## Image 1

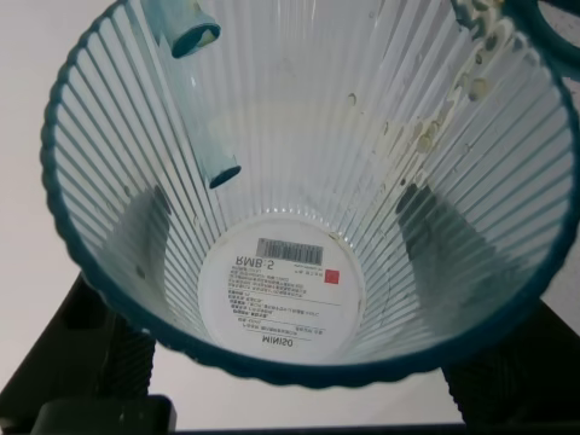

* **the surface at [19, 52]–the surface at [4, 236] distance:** 5 inches
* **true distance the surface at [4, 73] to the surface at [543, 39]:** 13 inches
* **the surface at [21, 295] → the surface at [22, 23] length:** 8 inches
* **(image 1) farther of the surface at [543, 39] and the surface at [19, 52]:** The surface at [19, 52]
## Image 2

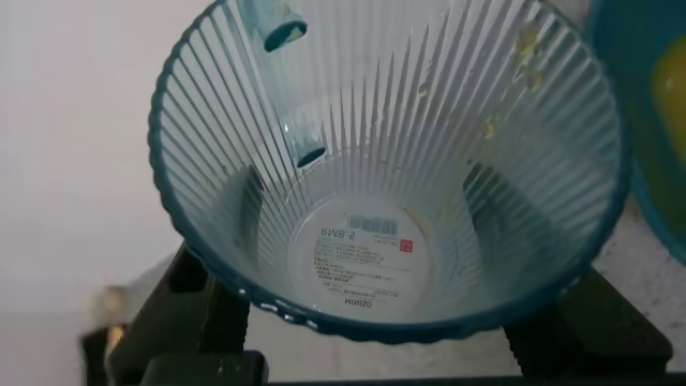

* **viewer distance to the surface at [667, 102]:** 8 inches
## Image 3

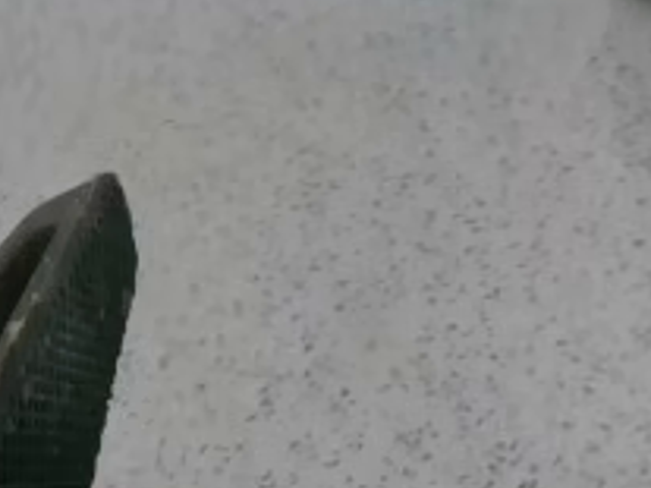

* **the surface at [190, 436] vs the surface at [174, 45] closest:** The surface at [190, 436]
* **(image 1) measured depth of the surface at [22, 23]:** 11 inches
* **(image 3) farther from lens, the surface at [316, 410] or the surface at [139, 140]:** The surface at [139, 140]
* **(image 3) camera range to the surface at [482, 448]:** 12 inches
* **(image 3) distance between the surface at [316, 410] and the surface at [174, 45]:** 9 inches
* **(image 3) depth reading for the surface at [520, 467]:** 12 inches
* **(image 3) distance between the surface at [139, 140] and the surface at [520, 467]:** 9 inches
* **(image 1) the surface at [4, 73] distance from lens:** 11 inches
